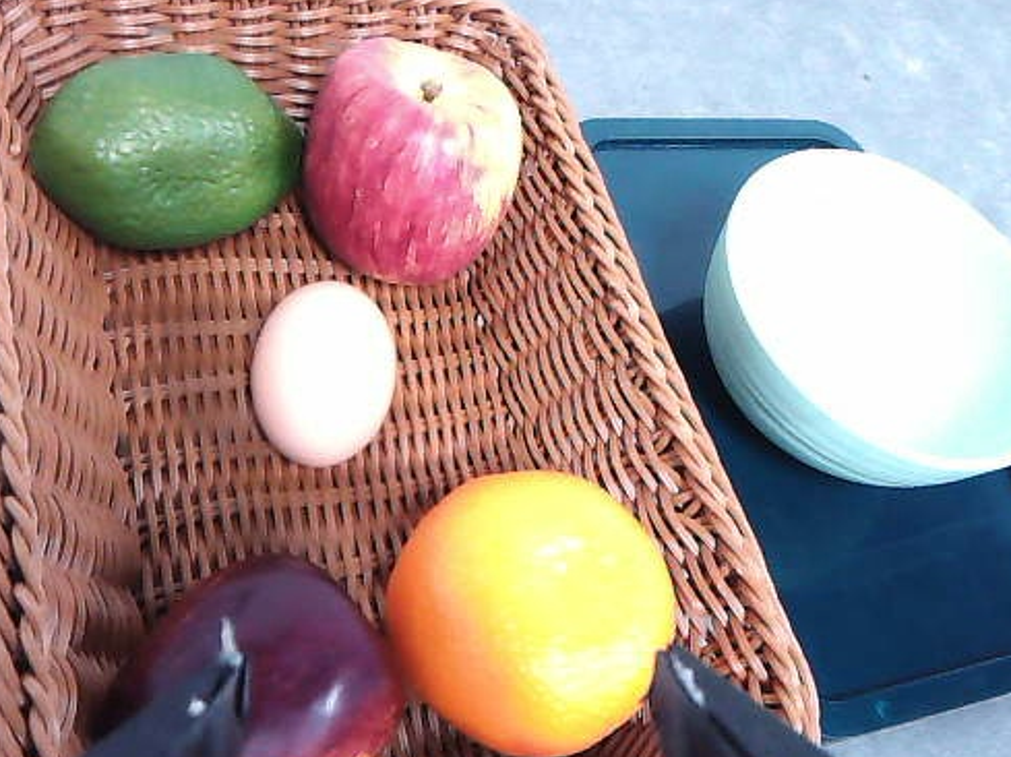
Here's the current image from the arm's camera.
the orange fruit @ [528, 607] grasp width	7.4 centimeters
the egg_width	4.3 centimeters
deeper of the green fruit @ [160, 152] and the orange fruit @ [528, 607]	the green fruit
